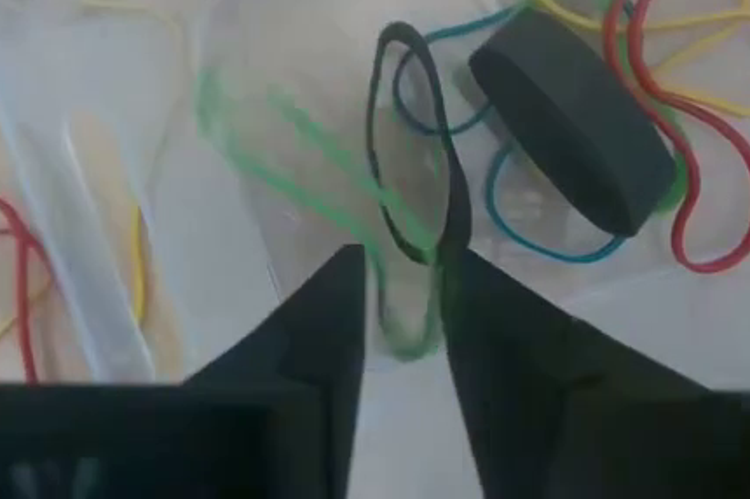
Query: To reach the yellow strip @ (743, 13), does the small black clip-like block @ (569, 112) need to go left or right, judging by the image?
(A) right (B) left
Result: A
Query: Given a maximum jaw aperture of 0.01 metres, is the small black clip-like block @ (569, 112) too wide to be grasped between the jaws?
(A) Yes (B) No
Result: A
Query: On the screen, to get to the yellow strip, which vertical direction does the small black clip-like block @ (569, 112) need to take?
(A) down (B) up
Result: B
